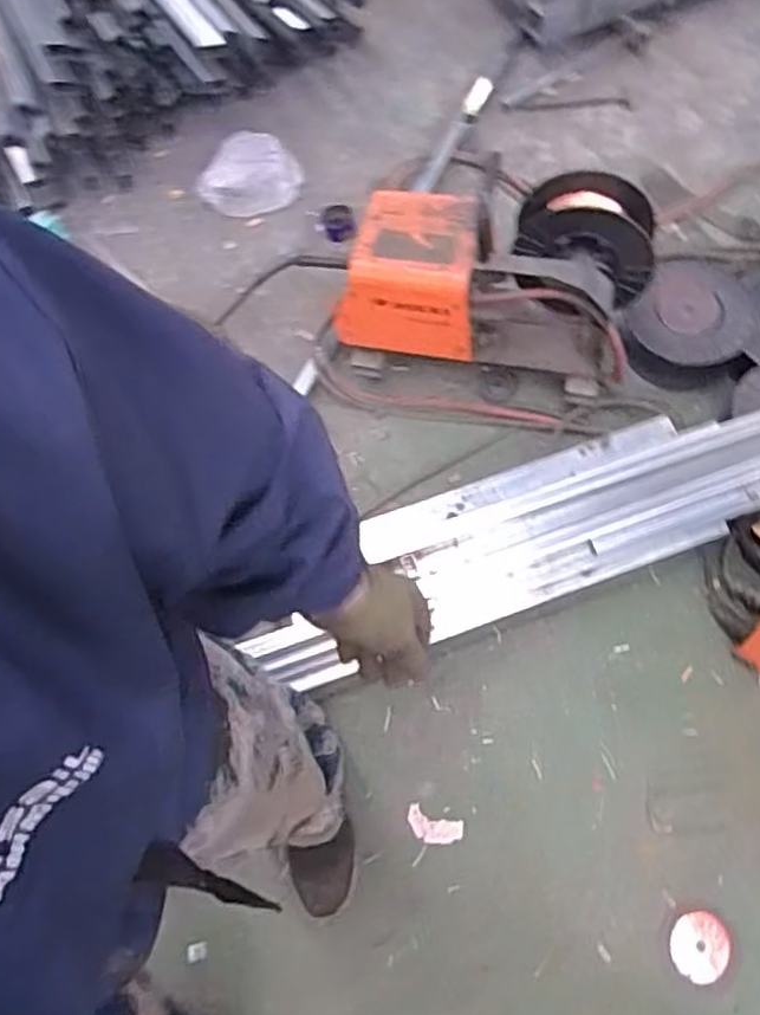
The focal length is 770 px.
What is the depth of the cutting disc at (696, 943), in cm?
112.9
